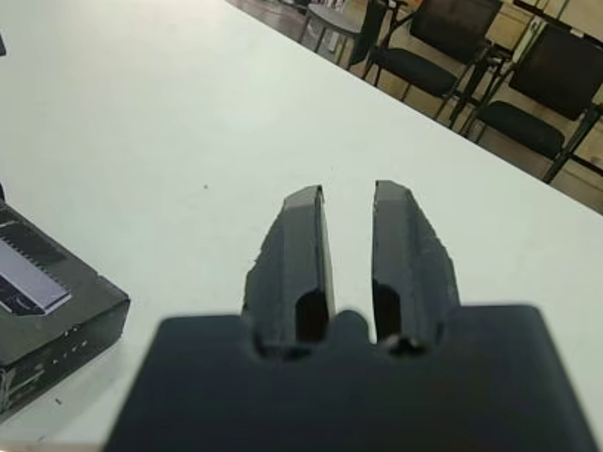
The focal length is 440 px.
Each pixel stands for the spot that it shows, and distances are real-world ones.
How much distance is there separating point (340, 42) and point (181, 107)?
2757 mm

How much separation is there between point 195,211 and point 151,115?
124 millimetres

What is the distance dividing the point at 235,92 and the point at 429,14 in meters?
2.602

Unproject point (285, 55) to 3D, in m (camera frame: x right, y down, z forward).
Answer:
(-0.021, -0.240, 0.617)

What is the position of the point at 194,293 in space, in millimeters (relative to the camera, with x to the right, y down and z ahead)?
(-57, 36, 248)

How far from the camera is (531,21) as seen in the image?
258.5 cm

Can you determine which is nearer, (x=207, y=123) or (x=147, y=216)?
(x=147, y=216)

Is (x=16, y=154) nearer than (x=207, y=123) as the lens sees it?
Yes

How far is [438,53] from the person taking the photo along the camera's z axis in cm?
265.2

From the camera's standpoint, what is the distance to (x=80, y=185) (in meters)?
0.289

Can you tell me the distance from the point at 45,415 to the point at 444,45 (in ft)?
9.277

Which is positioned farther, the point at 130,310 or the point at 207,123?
the point at 207,123

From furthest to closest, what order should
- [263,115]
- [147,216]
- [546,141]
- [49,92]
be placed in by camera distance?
1. [546,141]
2. [263,115]
3. [49,92]
4. [147,216]

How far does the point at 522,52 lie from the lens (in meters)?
2.553

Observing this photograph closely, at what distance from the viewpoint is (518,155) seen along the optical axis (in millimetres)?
2479

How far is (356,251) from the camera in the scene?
319 millimetres

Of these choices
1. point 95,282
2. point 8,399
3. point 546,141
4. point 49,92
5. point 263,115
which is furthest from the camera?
point 546,141

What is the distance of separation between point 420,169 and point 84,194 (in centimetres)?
32.3

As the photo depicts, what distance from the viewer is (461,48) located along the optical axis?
2516 millimetres

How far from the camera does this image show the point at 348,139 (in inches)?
18.39

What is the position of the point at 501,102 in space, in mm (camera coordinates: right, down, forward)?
(1208, -748, 2507)

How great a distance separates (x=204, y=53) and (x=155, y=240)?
0.330m

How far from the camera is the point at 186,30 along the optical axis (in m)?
0.565
